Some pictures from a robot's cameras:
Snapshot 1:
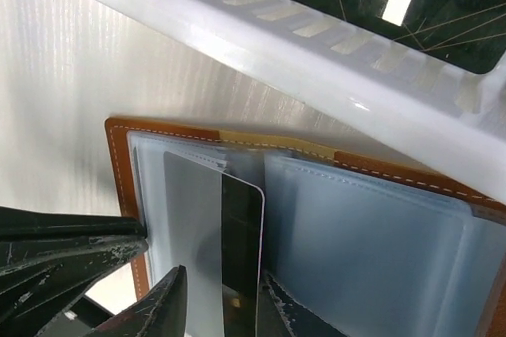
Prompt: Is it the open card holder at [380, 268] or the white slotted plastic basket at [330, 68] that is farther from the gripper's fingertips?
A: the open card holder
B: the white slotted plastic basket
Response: B

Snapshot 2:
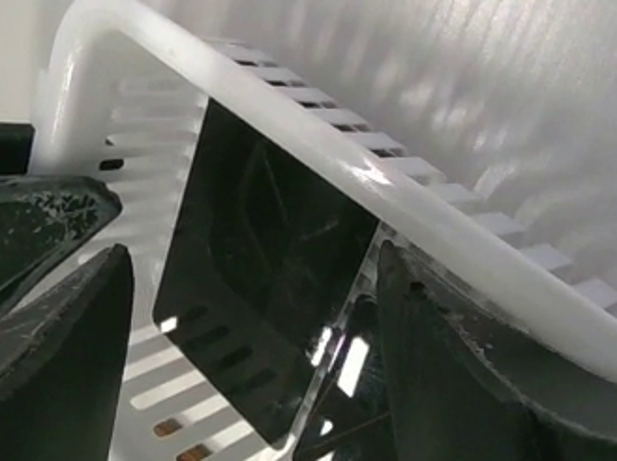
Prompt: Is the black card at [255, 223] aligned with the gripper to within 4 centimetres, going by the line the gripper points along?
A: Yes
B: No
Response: A

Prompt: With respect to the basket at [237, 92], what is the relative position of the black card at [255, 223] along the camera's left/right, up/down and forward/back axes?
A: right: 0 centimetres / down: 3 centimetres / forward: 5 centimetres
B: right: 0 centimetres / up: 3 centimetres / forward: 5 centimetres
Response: A

